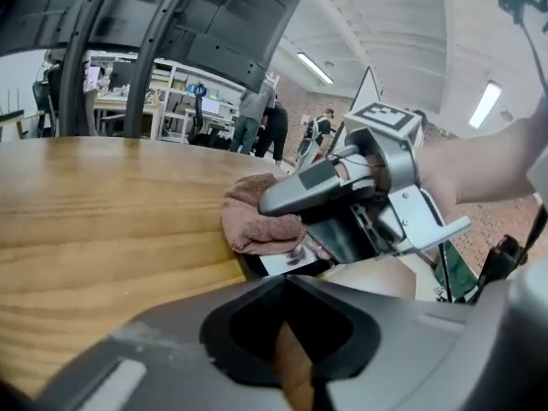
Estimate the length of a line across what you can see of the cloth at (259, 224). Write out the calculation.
True size ≈ 8.0 cm
Edge pixels: (235, 182), (277, 254)
Size in pixels = √((277 - 235)² + (254 - 182)²) = 83 px
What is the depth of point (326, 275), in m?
0.154
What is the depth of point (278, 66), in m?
2.904
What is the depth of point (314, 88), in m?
3.533
